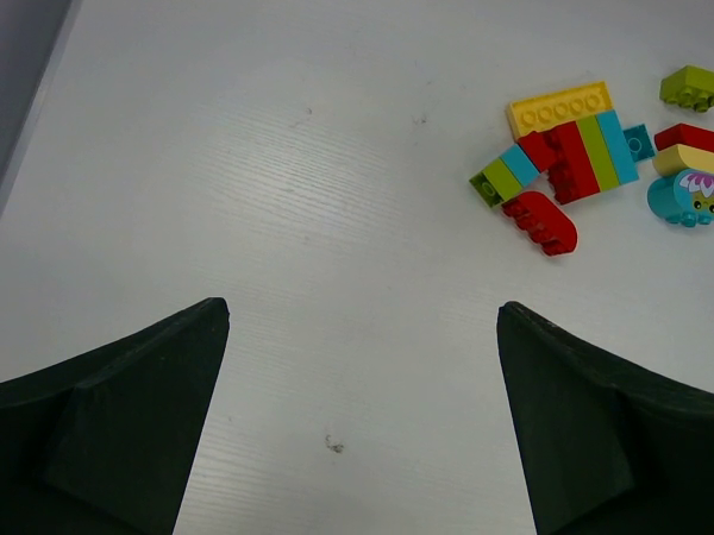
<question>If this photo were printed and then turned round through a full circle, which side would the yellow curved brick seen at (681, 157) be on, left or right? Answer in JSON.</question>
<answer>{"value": "right"}</answer>
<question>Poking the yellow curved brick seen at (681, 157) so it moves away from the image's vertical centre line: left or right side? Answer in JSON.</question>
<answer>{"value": "left"}</answer>
